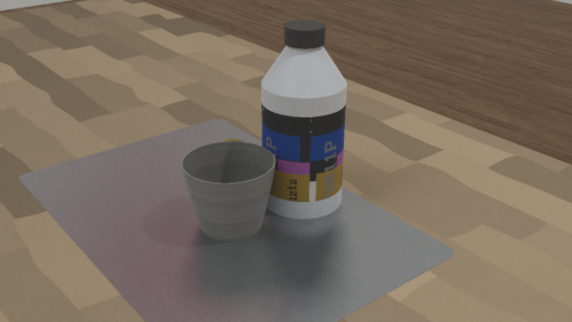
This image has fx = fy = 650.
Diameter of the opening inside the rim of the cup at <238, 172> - 2.6 inches
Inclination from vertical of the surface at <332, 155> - 0°
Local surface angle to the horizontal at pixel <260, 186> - 81°
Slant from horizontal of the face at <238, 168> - 79°
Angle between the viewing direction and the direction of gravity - 63°
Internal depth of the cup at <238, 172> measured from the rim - 2.0 inches
